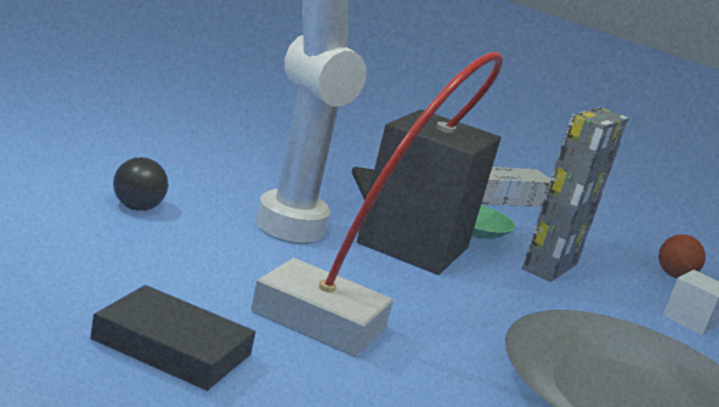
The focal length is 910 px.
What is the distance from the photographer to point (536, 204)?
50.57 inches

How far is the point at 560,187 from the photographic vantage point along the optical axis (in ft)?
3.326

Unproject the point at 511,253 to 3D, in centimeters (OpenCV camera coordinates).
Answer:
(18.5, 6.0, 109.8)

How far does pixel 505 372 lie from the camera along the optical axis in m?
0.821

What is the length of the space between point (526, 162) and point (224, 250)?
71.2 centimetres

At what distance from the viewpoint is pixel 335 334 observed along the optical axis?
2.577 ft

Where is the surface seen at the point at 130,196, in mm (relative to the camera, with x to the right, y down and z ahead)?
(-235, -7, 936)

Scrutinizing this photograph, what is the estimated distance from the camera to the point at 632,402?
813mm

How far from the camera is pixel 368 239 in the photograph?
1009mm

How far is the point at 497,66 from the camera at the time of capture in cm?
89.1

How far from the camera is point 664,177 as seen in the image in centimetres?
160.5

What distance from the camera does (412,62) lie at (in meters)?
2.038

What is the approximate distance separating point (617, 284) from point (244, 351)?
0.532m

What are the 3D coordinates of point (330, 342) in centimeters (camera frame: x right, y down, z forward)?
(-2.5, 12.1, 78.9)

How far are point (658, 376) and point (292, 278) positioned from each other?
36.9cm
